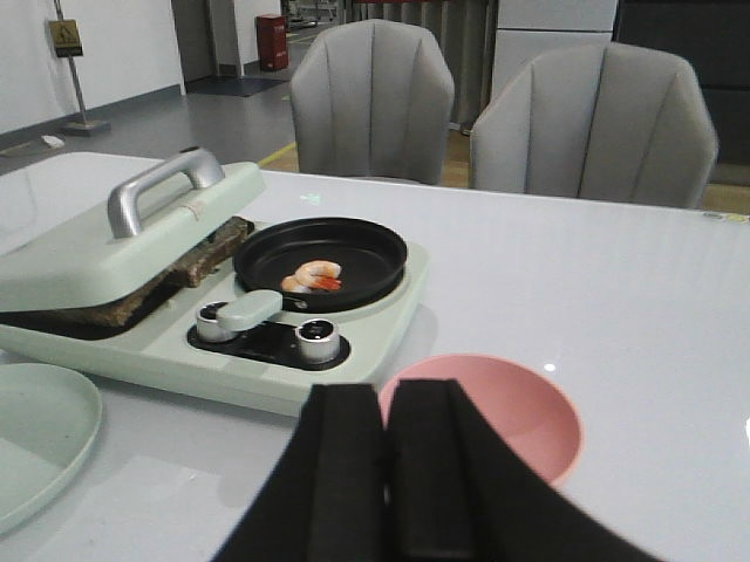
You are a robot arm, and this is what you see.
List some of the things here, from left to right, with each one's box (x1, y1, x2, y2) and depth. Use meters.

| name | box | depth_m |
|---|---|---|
| light green plate | [0, 364, 102, 534] | 0.453 |
| light green stove | [0, 149, 429, 416] | 0.444 |
| black frying pan | [233, 218, 408, 313] | 0.580 |
| shrimp | [281, 275, 312, 293] | 0.517 |
| gray chair | [291, 20, 454, 184] | 1.795 |
| shrimp | [294, 260, 341, 290] | 0.523 |
| pink plate | [380, 354, 582, 485] | 0.403 |
| gray chair | [471, 43, 718, 208] | 1.237 |

